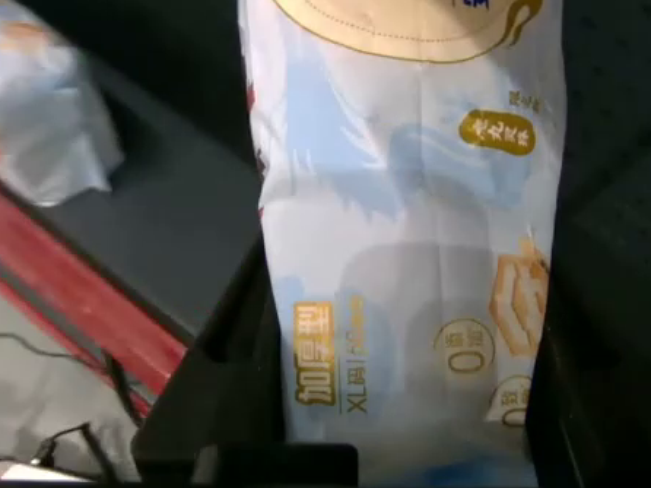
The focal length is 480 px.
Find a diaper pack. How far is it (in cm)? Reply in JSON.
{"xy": [402, 266], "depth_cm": 8.1}
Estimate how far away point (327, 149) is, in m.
0.084
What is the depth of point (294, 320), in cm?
8.4
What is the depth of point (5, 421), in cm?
106.1
